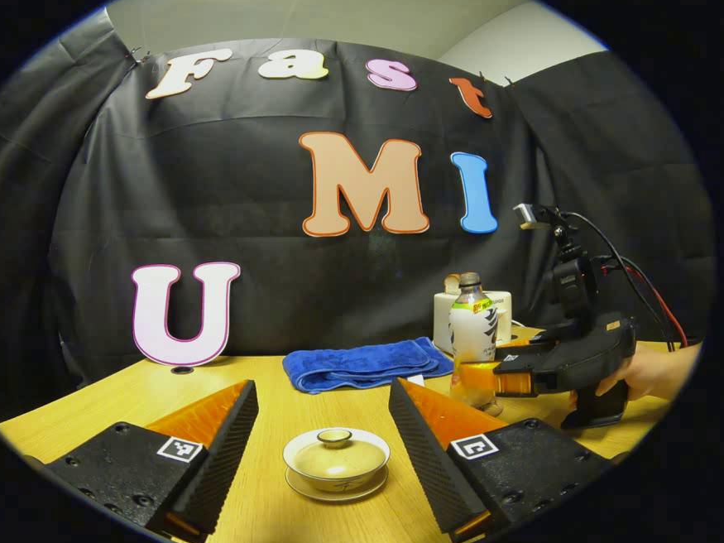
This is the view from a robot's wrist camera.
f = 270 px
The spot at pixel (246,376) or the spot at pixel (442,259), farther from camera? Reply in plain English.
Between the spot at pixel (246,376) and the spot at pixel (442,259), the more distant from the lens is the spot at pixel (442,259).

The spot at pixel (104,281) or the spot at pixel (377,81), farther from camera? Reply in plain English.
Between the spot at pixel (104,281) and the spot at pixel (377,81), the more distant from the lens is the spot at pixel (377,81).

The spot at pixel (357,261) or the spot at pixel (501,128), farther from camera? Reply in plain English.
Between the spot at pixel (357,261) and the spot at pixel (501,128), the more distant from the lens is the spot at pixel (501,128).

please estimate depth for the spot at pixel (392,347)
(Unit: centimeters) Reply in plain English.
From the lens, the spot at pixel (392,347) is about 57.1 cm away.

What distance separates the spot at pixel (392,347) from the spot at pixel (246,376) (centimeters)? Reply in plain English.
Measured in 3D, the distance from the spot at pixel (392,347) to the spot at pixel (246,376) is 32.1 cm.

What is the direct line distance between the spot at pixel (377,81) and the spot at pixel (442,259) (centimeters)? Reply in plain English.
The 3D distance between the spot at pixel (377,81) and the spot at pixel (442,259) comes to 69.9 cm.

